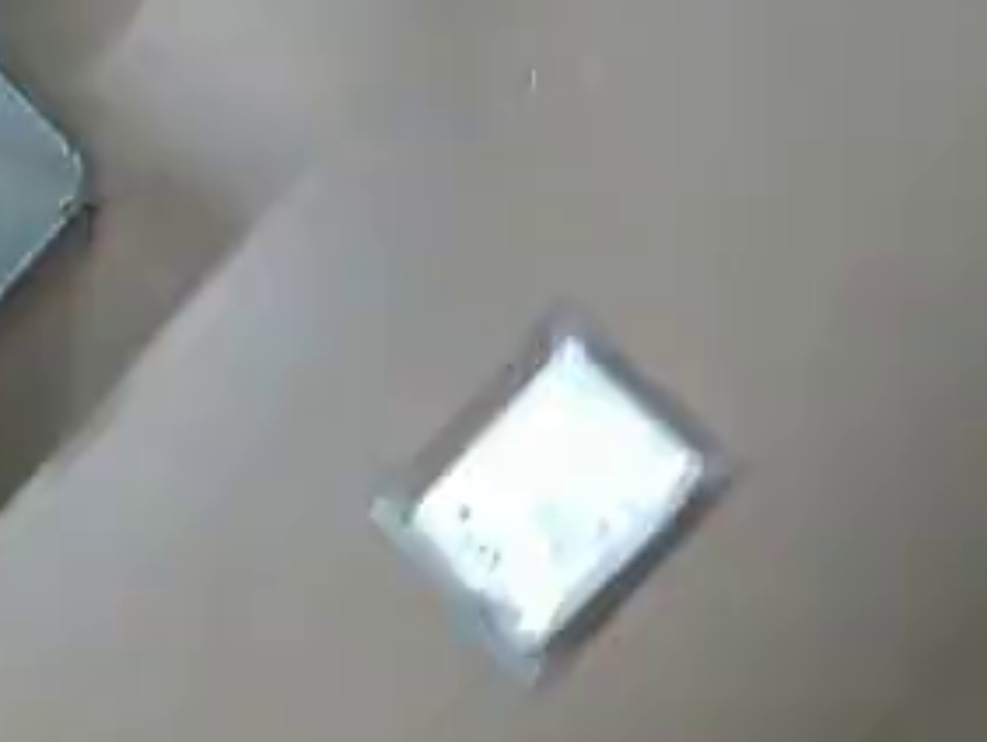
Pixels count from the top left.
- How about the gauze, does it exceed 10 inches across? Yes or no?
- No.
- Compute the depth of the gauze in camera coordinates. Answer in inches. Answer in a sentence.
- The distance from the camera to the gauze comes out to 21.3 inches.
